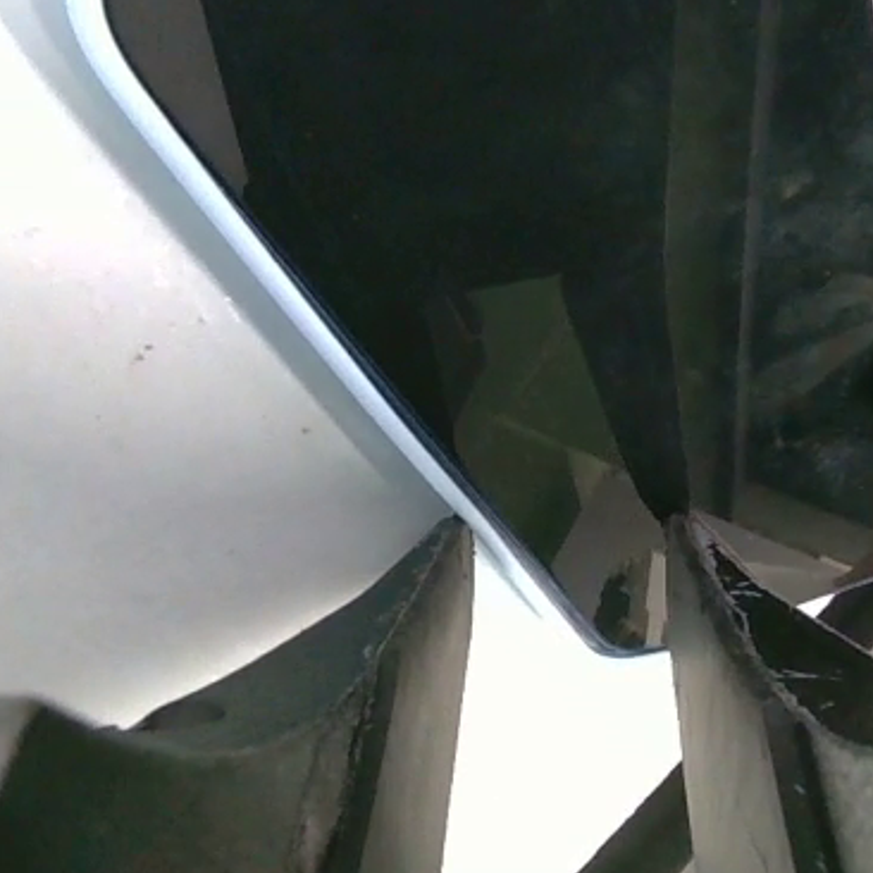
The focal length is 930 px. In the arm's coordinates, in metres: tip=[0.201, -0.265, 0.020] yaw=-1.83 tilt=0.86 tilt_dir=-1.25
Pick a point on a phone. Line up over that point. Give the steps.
Phone: pixel (549, 110)
Where the gripper would land: (562, 532)
Gap right in the image ≈ -0.003 m
Gap up in the image ≈ 0.065 m
Image right, in the arm's axes = (cos(yaw), sin(yaw)) = (cos(-1.83), sin(-1.83)) = (-0.256, -0.967)
Image up, in the arm's axes = (-sin(yaw), cos(yaw)) = (0.967, -0.256)
Move = gap right · image right + gap up · image up = -0.003 · (-0.256, -0.967) + 0.065 · (0.967, -0.256) = (0.064, -0.014) m
New position = tip + move = (0.201, -0.265) + (0.064, -0.014) = (0.265, -0.279) m
Length of the move = √(0.064² + (-0.014)²) = 0.066 m
Lined up already (within 0.02 m)? 0.066 ≥ 0.02, so no
